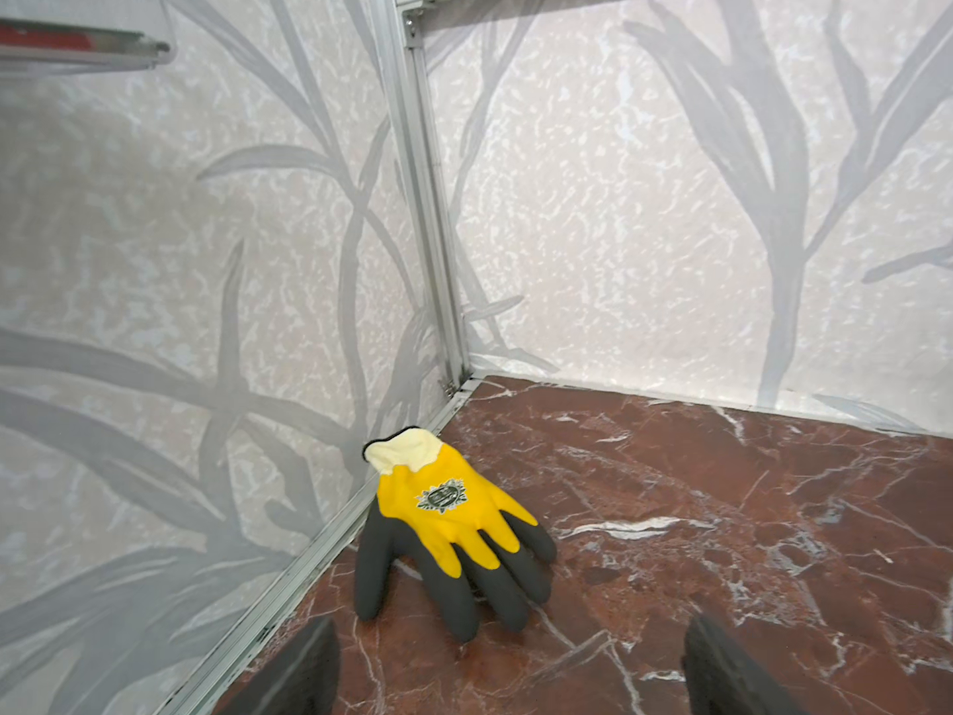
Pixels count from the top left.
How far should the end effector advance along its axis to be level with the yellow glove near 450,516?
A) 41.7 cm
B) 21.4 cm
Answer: B)
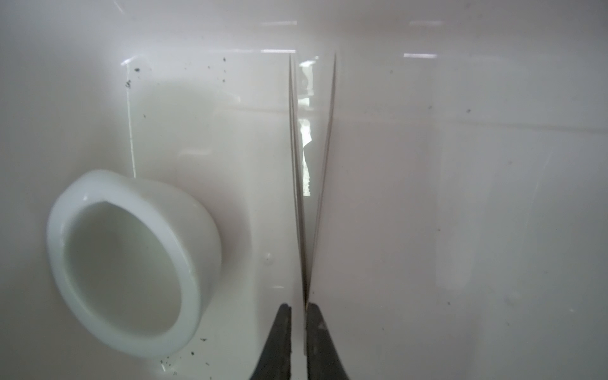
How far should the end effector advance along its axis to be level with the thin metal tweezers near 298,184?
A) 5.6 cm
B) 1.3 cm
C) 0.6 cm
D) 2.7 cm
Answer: D)
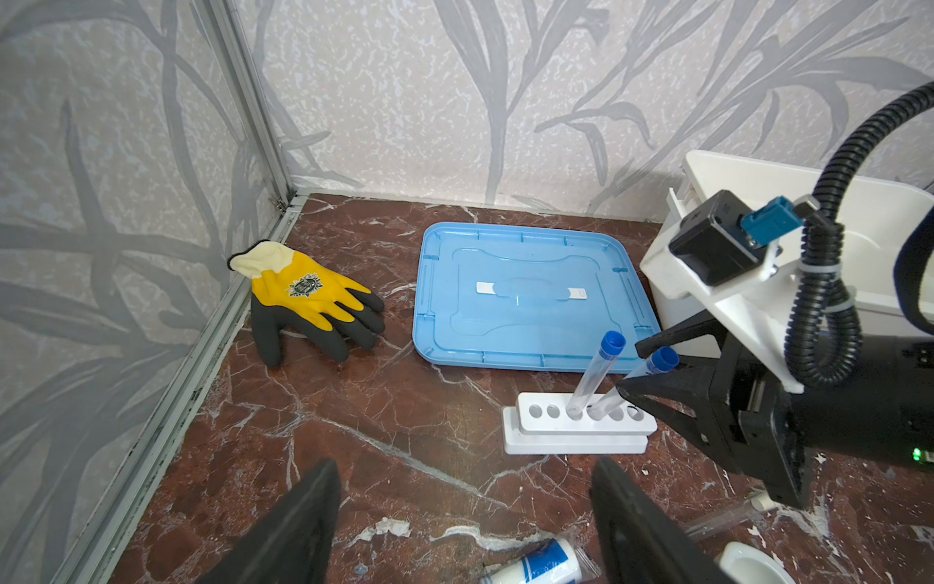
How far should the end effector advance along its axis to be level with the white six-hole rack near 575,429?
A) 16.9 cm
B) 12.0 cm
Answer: A)
